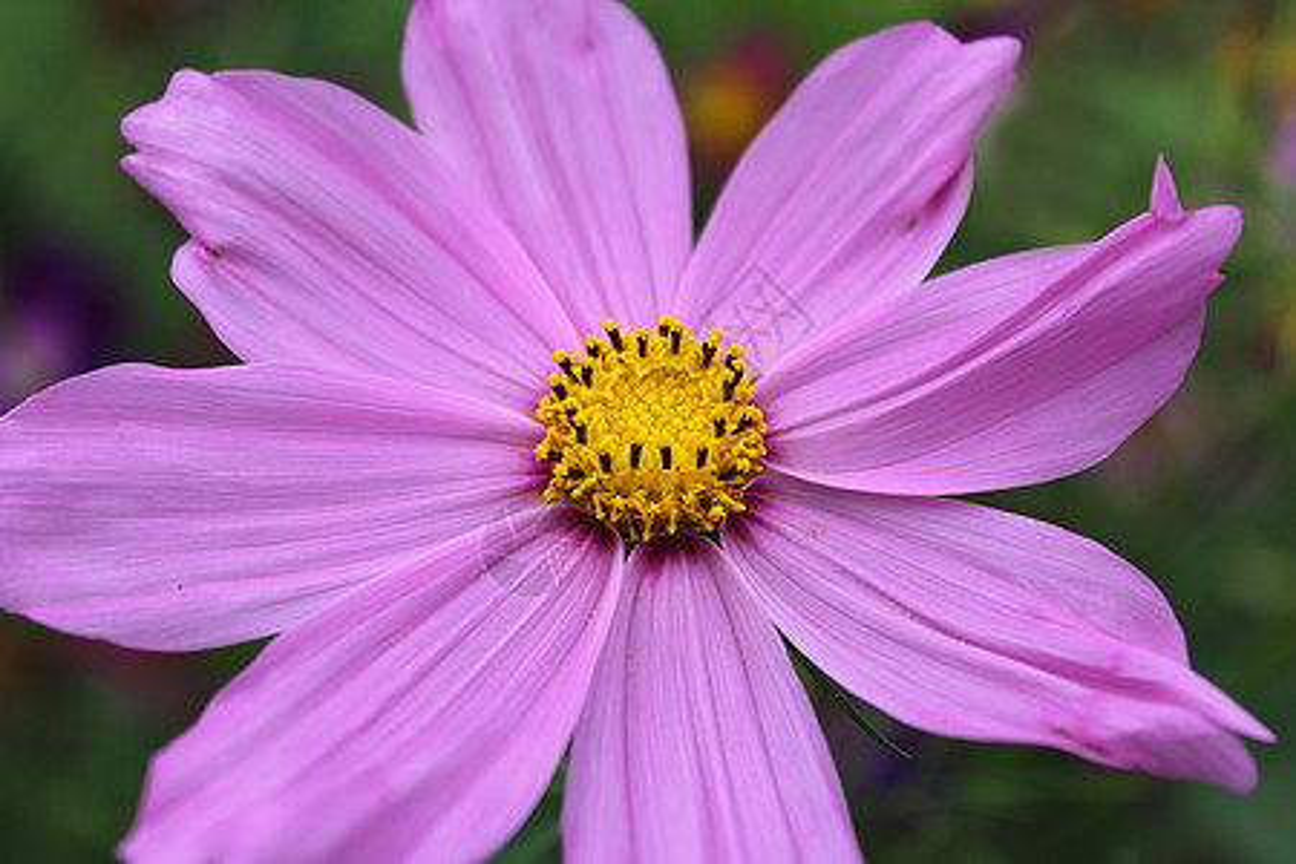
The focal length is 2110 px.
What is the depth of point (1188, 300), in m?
0.123
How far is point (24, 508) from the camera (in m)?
0.119
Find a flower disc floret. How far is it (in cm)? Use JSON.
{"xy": [652, 430], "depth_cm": 13.6}
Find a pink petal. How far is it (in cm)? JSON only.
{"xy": [986, 629], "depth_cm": 12.2}
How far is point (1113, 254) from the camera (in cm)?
12.4
